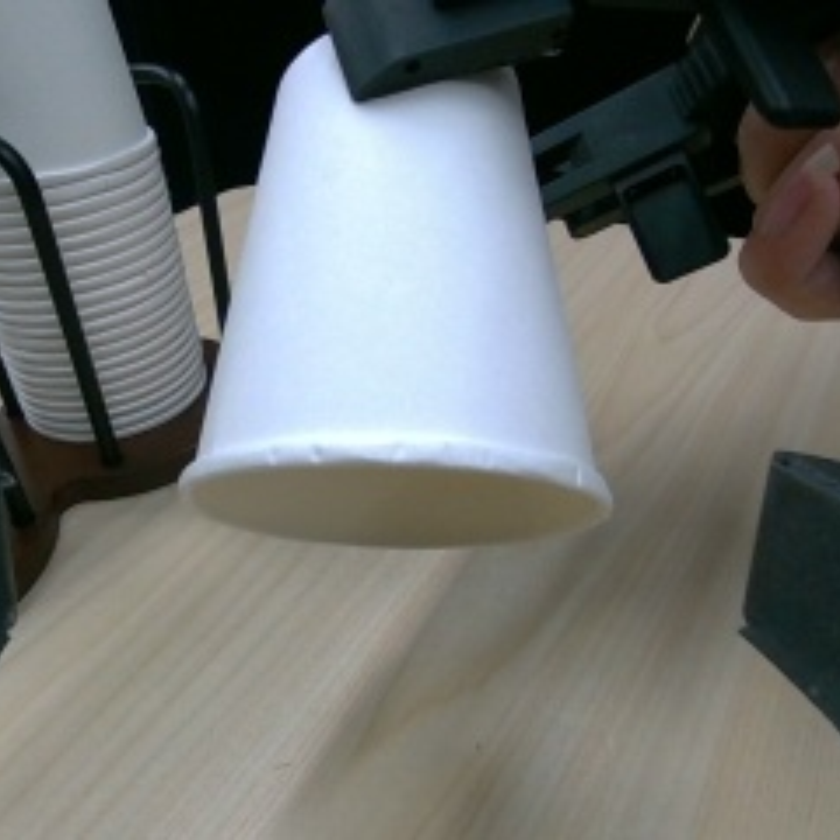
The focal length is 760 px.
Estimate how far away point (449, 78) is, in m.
0.136
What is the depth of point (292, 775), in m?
0.180
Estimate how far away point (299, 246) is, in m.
0.129
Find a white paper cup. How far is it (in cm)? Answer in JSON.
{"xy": [393, 435], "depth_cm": 11.0}
